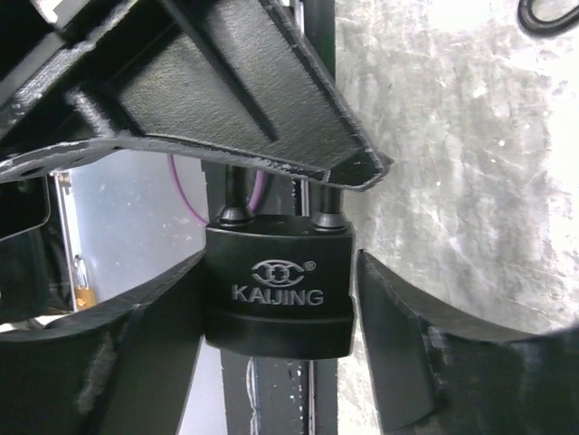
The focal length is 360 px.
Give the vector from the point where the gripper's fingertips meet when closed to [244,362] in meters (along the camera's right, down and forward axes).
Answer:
(-0.051, 0.142, 0.240)

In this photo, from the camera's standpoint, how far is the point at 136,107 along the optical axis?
10.8 cm

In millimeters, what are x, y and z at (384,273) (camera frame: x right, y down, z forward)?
(29, 18, 114)

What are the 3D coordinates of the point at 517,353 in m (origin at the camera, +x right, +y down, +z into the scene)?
(0.028, 0.017, 0.044)

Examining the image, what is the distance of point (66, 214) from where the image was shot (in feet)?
2.16

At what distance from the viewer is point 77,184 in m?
0.60

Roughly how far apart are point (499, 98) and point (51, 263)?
0.91m

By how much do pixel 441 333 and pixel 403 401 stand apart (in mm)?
29

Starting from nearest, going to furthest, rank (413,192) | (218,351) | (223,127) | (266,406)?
(223,127), (413,192), (266,406), (218,351)

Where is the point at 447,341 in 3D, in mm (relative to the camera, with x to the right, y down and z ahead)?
(26, 21, 60)

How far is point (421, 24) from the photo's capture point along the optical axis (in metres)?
0.23

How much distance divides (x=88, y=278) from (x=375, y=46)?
0.61 meters

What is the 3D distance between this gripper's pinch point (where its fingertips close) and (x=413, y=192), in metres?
0.14

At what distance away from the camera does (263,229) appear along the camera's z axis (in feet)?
0.40

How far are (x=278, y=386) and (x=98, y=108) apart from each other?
0.34m

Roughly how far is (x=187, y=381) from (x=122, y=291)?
1.638ft

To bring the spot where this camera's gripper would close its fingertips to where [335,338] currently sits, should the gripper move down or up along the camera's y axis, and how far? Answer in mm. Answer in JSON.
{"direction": "down", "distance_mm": 24}

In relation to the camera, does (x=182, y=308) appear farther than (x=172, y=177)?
No

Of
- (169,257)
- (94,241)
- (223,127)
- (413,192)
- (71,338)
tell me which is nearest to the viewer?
(71,338)

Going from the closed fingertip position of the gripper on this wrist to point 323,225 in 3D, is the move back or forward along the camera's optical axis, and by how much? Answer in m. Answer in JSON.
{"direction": "back", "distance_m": 0.028}

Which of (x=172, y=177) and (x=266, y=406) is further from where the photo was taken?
(x=172, y=177)

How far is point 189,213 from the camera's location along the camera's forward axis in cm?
41.1

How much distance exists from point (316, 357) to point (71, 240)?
26.65 inches

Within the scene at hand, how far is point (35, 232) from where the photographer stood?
79.5 cm

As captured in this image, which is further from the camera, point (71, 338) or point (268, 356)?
point (268, 356)

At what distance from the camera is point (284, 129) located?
0.356 feet

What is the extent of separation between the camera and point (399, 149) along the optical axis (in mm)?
254
